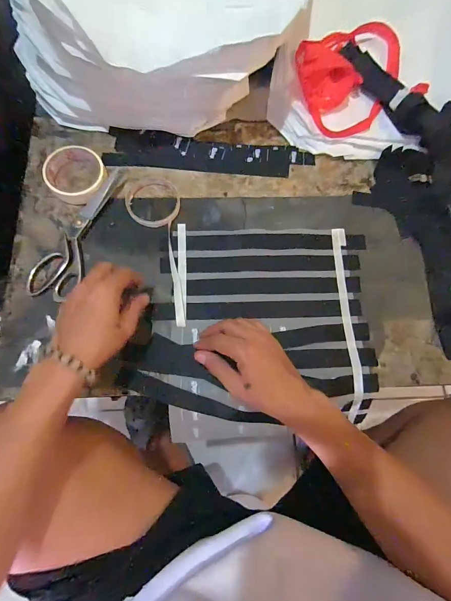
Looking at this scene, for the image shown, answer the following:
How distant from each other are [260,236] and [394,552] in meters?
0.406

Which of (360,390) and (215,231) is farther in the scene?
(215,231)

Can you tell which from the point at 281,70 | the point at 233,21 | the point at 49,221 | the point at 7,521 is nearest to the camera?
the point at 7,521

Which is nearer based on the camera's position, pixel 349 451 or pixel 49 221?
pixel 349 451

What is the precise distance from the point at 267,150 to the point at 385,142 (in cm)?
19.4

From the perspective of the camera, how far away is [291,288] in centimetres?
46.9

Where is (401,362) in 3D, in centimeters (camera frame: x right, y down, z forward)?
(24.4, 8.6, 41.3)

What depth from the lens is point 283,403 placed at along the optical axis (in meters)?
0.329

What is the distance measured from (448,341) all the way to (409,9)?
0.599 metres

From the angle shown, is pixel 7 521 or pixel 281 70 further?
pixel 281 70

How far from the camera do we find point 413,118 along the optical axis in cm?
49.6

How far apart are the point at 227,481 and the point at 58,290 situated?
0.585 metres

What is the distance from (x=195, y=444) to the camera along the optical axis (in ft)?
2.412

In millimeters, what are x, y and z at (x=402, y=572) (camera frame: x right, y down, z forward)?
(164, 253, 277)

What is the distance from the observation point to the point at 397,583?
0.263 m

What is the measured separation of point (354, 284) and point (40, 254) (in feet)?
1.535

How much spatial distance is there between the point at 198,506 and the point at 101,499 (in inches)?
5.33

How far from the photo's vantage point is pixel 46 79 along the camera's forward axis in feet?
1.564

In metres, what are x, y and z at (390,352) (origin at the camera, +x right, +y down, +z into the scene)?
(0.230, 0.073, 0.417)

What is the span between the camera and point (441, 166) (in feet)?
1.589

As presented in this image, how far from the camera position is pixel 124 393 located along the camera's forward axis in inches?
15.67

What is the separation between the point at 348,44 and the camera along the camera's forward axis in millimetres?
526

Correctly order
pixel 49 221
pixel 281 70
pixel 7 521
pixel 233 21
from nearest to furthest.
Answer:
pixel 7 521
pixel 233 21
pixel 49 221
pixel 281 70
